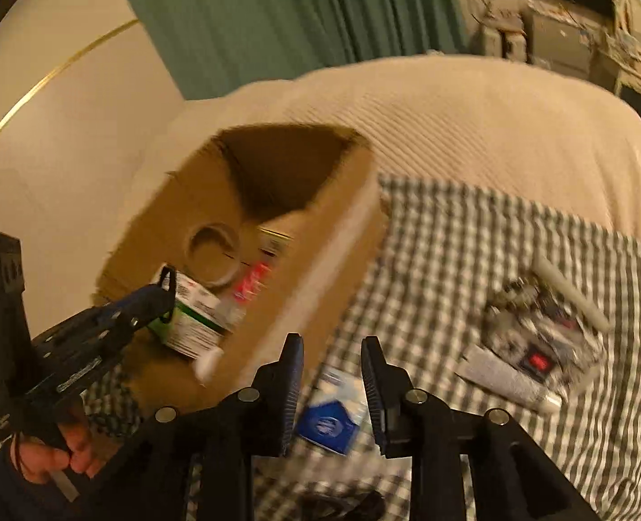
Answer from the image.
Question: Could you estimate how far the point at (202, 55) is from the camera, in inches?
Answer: Approximately 34.9 inches.

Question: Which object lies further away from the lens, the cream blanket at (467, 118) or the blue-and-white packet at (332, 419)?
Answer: The cream blanket is the more distant one.

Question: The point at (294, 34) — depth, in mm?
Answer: About 1278 millimetres.

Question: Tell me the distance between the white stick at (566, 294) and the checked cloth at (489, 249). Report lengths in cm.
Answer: About 10.3 centimetres apart.

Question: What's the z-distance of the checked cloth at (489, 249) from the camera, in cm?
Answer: Approximately 26.2 centimetres.

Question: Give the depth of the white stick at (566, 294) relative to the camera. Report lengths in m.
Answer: Its depth is about 0.202 metres.

